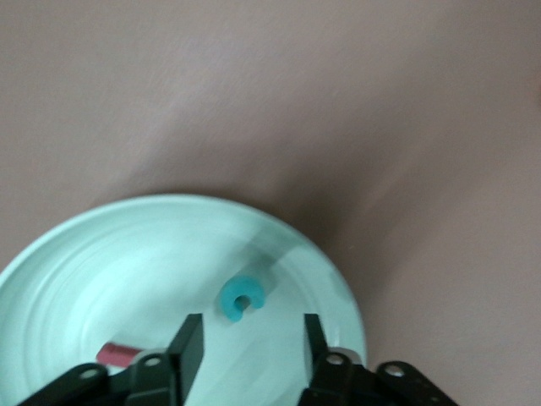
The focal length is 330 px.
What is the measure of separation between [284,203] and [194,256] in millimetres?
56

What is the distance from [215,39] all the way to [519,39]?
16.9cm

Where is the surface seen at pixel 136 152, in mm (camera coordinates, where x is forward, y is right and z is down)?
(168, -70, -28)

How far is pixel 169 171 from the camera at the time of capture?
171 millimetres

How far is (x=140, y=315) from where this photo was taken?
17.8 centimetres

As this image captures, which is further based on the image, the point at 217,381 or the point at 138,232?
the point at 217,381

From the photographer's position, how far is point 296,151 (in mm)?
178

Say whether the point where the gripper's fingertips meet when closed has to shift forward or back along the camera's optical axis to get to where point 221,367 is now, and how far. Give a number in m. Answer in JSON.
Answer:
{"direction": "forward", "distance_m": 0.025}

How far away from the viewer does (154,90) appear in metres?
0.164

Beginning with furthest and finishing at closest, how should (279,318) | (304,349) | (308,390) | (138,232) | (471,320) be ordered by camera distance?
(471,320) > (279,318) > (138,232) > (304,349) > (308,390)

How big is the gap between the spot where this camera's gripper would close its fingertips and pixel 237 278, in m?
0.028

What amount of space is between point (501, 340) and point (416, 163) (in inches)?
5.48

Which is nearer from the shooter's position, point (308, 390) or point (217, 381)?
point (308, 390)

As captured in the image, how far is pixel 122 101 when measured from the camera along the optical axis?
0.162m

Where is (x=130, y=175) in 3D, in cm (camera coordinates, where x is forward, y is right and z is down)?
(16.9, -7.4, -1.6)

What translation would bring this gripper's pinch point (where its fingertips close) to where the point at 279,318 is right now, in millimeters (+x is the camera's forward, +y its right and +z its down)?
(23, 14, 2)

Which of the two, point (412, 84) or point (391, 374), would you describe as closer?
point (391, 374)

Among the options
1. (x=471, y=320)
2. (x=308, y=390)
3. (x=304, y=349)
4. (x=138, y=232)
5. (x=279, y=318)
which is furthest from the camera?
(x=471, y=320)

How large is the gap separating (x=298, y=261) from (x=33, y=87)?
156 millimetres

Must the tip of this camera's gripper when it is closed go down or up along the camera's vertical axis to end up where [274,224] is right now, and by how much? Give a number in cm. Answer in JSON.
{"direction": "up", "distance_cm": 5.4}

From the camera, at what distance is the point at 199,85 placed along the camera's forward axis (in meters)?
0.166

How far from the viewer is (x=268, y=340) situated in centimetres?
18.9

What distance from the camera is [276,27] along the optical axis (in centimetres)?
16.6

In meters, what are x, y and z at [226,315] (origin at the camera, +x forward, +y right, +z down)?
(0.176, -0.025, 0.058)

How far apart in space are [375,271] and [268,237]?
0.074m

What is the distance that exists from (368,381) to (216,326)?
99 millimetres

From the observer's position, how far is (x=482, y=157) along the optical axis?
0.635 ft
